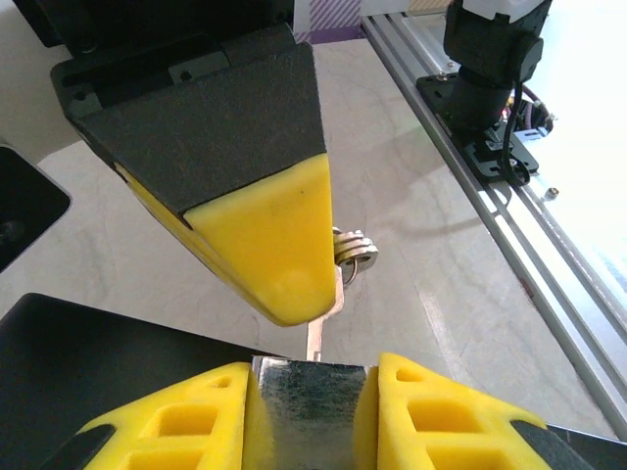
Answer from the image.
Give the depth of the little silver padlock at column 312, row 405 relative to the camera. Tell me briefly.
I'd say 81 mm.

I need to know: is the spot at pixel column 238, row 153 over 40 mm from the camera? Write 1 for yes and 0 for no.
1

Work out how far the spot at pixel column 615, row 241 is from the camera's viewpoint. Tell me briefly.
Estimated at 365 mm.

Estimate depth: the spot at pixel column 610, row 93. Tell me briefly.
The spot at pixel column 610, row 93 sits about 512 mm away.

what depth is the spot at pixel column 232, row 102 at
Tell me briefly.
Maybe 89 mm.

